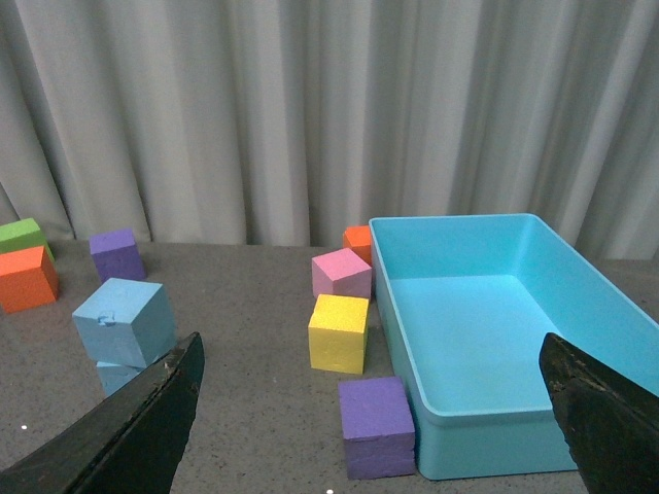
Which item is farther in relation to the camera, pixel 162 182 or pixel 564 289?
pixel 162 182

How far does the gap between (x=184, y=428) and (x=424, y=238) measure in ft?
1.759

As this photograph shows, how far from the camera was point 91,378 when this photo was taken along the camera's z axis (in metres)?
0.456

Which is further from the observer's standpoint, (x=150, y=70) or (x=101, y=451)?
(x=150, y=70)

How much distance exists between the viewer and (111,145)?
0.630m

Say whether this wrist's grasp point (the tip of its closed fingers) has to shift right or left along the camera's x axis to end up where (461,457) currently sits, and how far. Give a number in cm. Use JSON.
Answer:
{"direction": "right", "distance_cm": 9.8}

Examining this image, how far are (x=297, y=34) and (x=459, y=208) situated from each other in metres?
0.376

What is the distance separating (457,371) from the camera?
459mm

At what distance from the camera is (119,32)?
1.874ft

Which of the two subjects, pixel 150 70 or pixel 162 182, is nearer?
pixel 150 70

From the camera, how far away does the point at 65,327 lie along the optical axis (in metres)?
0.530

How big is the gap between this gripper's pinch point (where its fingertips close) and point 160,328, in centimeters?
36.8

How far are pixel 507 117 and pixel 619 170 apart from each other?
20.1 centimetres

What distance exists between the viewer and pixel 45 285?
56.4cm

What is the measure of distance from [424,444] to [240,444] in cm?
17.3

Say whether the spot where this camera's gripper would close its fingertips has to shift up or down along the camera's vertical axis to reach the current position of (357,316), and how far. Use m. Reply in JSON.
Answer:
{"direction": "down", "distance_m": 0.047}

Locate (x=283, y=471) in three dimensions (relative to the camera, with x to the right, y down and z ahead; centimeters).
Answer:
(-4.1, 19.5, 36.1)

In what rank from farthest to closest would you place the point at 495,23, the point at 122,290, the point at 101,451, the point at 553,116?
the point at 553,116
the point at 495,23
the point at 122,290
the point at 101,451

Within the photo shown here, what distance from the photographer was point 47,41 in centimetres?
54.6

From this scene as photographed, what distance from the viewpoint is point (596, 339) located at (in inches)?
17.54

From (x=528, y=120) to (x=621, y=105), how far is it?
0.397 ft

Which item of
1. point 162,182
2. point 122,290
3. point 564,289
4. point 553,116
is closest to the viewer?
point 122,290

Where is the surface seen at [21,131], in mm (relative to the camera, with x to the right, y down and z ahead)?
(-480, -188, 631)

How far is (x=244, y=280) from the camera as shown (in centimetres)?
62.3

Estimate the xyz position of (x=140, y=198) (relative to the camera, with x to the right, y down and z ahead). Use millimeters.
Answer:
(-324, -92, 697)

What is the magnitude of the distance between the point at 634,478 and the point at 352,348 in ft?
1.217

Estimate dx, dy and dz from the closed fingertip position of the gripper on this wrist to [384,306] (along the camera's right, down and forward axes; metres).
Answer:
(0.056, 0.041, 0.379)
